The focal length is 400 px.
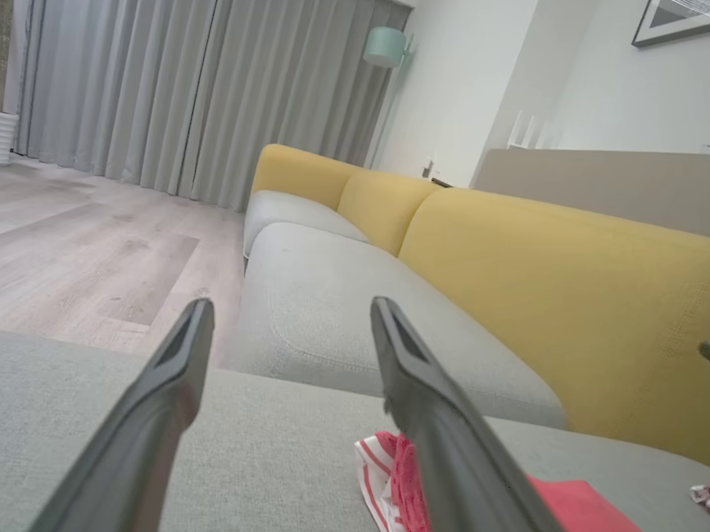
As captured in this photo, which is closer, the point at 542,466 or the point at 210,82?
the point at 542,466

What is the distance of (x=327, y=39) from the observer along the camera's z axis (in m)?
3.398

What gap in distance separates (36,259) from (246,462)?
145.7 centimetres

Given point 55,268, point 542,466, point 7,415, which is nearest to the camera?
point 7,415

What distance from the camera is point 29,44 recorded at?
2.771 meters

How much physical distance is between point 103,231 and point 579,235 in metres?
1.920

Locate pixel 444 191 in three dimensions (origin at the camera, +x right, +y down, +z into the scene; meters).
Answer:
(0.337, -0.287, 1.636)

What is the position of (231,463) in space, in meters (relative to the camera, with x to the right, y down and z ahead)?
(-0.087, 0.141, 0.268)

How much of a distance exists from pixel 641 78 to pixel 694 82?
21.8 centimetres

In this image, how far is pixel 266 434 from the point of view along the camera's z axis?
1.027 feet

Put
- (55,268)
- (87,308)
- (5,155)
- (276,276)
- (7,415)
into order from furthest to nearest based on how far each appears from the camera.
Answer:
(5,155)
(55,268)
(87,308)
(276,276)
(7,415)

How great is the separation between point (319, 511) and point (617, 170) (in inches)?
53.11

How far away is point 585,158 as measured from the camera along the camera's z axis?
1401 millimetres

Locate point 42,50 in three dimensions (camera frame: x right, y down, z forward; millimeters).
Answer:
(-2472, -1740, 2808)

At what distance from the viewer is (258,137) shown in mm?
3443

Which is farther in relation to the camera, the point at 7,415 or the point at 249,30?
the point at 249,30

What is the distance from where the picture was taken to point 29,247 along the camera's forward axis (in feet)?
4.399

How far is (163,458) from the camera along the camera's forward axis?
6.3 cm

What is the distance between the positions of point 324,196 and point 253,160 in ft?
3.429

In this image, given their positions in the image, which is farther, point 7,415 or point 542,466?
point 542,466

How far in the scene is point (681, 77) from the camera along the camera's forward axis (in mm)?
1451

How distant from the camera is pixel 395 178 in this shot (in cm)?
214.4

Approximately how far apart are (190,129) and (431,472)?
3.705 metres
